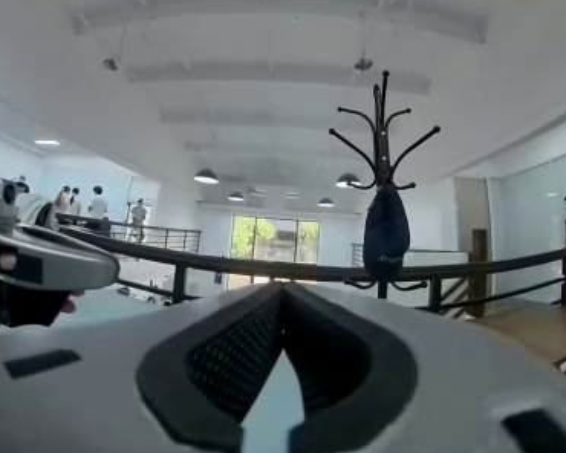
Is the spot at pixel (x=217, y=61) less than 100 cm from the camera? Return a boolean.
false
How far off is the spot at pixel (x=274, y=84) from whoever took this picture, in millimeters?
3459 mm
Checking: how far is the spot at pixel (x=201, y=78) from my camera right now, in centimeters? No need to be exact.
326 cm
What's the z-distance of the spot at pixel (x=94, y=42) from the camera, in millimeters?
2096 mm
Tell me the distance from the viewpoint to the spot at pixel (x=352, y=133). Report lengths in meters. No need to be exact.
4.83 m
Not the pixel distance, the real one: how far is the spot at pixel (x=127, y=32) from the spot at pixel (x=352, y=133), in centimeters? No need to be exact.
475 cm
